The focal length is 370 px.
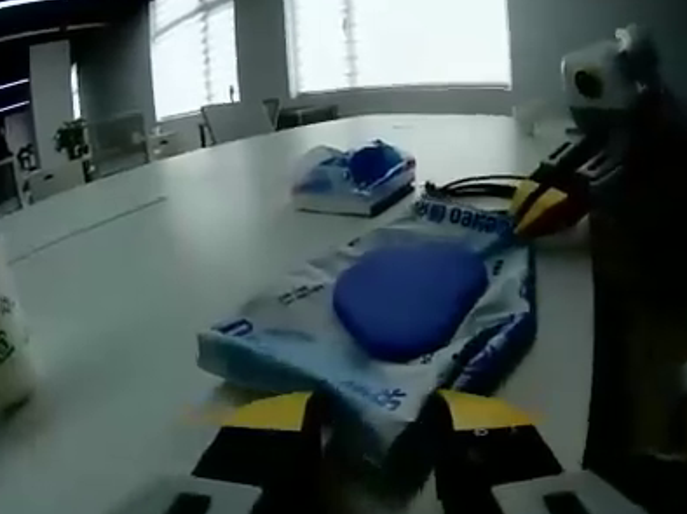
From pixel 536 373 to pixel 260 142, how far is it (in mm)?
1102

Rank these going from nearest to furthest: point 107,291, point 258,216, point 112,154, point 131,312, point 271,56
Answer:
1. point 131,312
2. point 107,291
3. point 258,216
4. point 112,154
5. point 271,56

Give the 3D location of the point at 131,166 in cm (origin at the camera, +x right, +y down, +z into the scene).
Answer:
(-157.4, -61.7, 233.7)

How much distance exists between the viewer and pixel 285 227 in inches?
14.12

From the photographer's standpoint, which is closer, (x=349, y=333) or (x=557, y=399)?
(x=557, y=399)

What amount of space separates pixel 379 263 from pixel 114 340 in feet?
0.582

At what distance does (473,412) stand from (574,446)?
5.9cm

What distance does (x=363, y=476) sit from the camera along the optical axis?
0.114 m

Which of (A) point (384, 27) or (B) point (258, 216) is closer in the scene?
(B) point (258, 216)

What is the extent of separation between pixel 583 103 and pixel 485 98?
6.892 ft

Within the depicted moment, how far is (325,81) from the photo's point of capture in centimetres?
269.1

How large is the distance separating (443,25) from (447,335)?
2.475 m

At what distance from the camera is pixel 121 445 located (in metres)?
0.128

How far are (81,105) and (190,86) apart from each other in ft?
11.297

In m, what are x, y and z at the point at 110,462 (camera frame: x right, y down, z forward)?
(-0.103, 0.091, 0.118)

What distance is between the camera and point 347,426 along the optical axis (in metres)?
0.116

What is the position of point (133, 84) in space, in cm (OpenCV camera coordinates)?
(-303.5, -229.8, 417.0)

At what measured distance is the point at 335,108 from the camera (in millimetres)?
2589

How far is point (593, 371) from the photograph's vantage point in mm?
138

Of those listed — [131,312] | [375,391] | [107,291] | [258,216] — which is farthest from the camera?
[258,216]

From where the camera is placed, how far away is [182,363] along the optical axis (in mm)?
182

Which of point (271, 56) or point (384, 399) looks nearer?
point (384, 399)

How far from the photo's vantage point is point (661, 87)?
18.5cm
